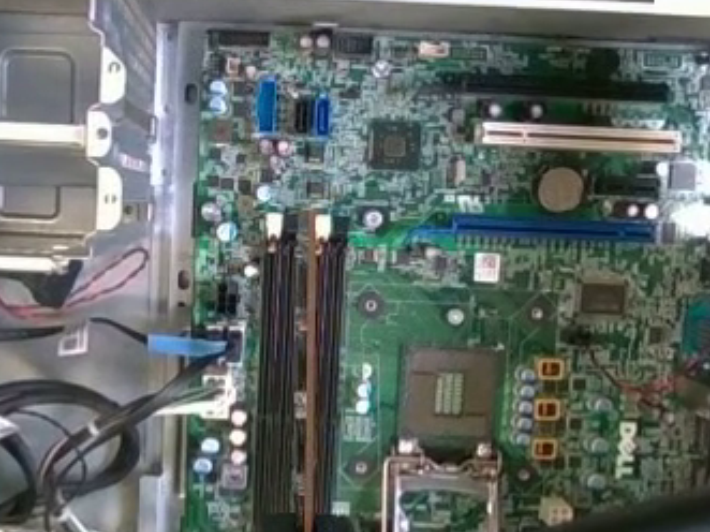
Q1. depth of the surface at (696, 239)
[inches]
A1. 15.9 in.

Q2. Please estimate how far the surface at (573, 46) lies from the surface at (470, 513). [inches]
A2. 8.5 in.

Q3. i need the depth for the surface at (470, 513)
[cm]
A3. 39.9 cm.

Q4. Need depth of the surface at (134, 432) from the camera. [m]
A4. 0.380 m.

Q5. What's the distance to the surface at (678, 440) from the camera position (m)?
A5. 0.410 m.

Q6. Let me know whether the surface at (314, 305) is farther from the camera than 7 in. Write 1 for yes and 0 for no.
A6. 1

